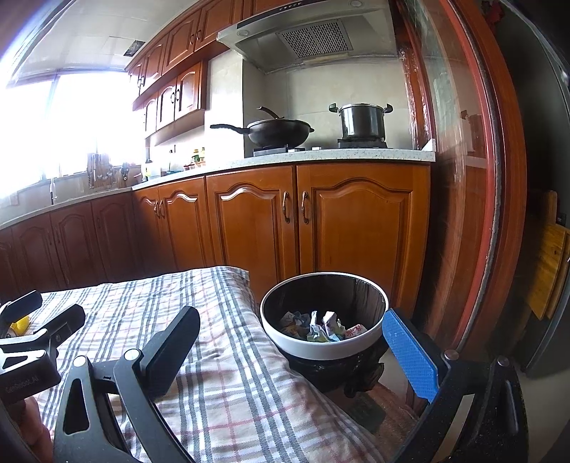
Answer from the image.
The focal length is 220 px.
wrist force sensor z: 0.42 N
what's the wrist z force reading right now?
The wrist z force reads 0.42 N.
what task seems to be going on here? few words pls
Possibly dropping trash into a bin
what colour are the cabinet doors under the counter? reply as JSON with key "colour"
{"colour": "brown"}
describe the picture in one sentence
A gripper's black fingers, one with a blue pad, are in a kitchen with brown wooden cabinets, a wok and a pot on the counter, and a round open bin beside a surface covered in plaid cloth.
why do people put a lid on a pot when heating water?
A lid traps heat and steam, so the water heats up faster.
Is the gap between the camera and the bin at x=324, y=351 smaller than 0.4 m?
yes
